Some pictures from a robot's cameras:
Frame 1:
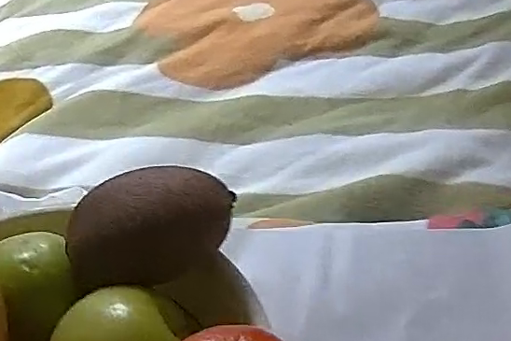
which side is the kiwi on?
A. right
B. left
B
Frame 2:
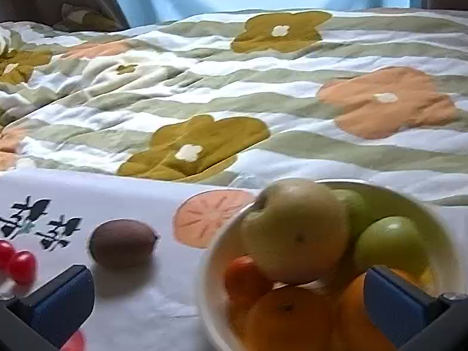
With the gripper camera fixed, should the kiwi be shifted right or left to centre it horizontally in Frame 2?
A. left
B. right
B
